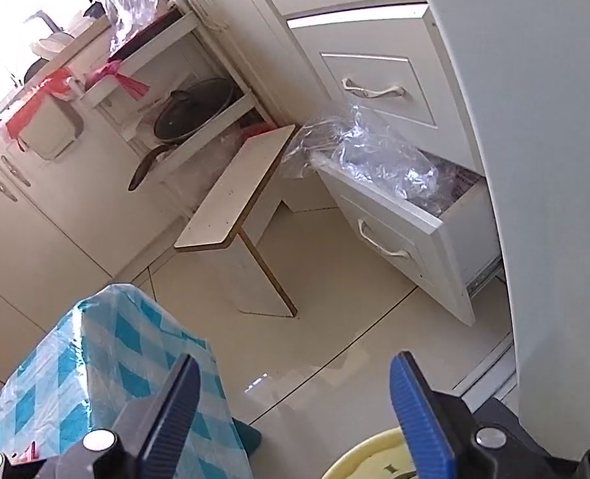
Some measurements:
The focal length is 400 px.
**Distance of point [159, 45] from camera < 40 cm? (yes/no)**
No

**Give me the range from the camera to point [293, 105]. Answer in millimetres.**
867 mm

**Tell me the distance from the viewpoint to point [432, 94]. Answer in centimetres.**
40.5 cm

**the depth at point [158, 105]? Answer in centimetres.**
107.2 cm

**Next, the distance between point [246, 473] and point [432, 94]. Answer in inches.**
21.5 in

